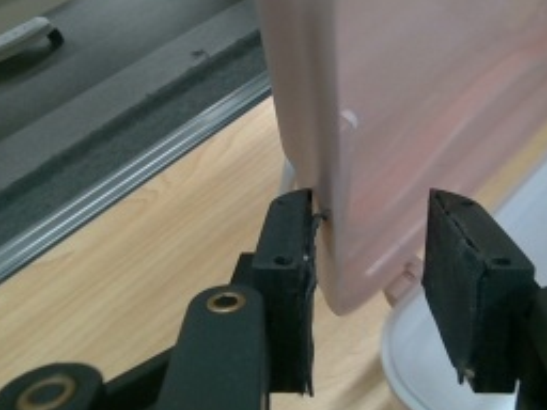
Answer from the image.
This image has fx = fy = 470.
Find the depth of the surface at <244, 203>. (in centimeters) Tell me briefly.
39 centimetres.
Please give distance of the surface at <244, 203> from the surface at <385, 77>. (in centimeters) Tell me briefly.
Somewhere around 26 centimetres.
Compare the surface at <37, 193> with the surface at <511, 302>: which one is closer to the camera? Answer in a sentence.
It looks like the surface at <511, 302> is nearer.
